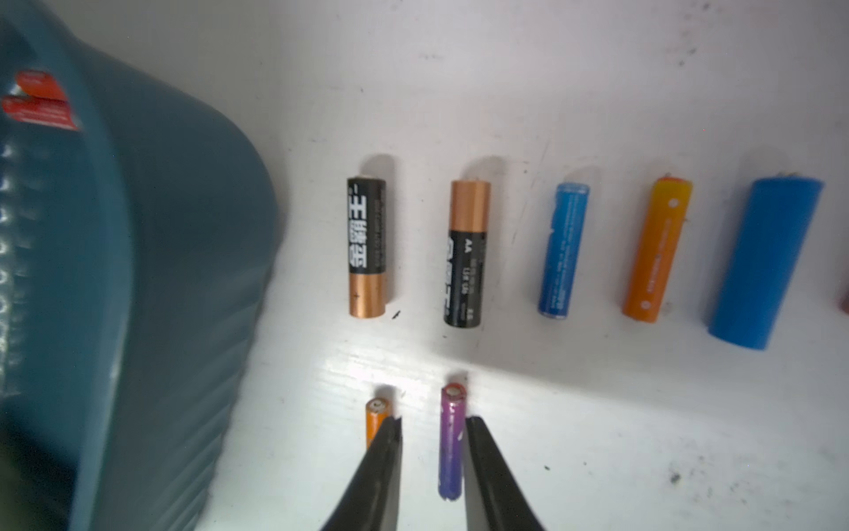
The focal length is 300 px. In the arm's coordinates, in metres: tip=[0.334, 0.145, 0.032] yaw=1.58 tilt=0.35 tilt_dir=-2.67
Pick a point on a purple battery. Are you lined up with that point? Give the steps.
Purple battery: pixel (452, 426)
Going straight down, the gripper lands at: (437, 385)
Gap right in the picture ~ 0.007 m
Gap up in the picture ~ -0.012 m
Picture right, in the arm's axes = (cos(yaw), sin(yaw)) = (cos(1.58), sin(1.58)) = (-0.009, 1.000)
Picture up, in the arm's axes = (-sin(yaw), cos(yaw)) = (-1.000, -0.009)
Move = gap right * picture right + gap up * picture up = 0.007 * (-0.009, 1.000) + (-0.012) * (-1.000, -0.009) = (0.012, 0.007) m
New position = tip + move = (0.334, 0.145) + (0.012, 0.007) = (0.346, 0.152) m
Distance to move = sqrt(0.012**2 + 0.007**2) = 0.014 m
Lined up (within 0.02 m)? 0.014 < 0.02, so yes
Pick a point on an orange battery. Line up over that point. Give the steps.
Orange battery: pixel (670, 192)
Going straight down, the gripper lands at: (437, 385)
Gap right in the picture ~ 0.073 m
Gap up in the picture ~ 0.071 m
Picture right, in the arm's axes = (cos(yaw), sin(yaw)) = (cos(1.58), sin(1.58)) = (-0.009, 1.000)
Picture up, in the arm's axes = (-sin(yaw), cos(yaw)) = (-1.000, -0.009)
Move = gap right * picture right + gap up * picture up = 0.073 * (-0.009, 1.000) + 0.071 * (-1.000, -0.009) = (-0.072, 0.072) m
New position = tip + move = (0.334, 0.145) + (-0.072, 0.072) = (0.262, 0.217) m
Distance to move = sqrt((-0.072)**2 + 0.072**2) = 0.102 m
Lined up before moving (within 0.02 m)? 0.102 >= 0.02, so no
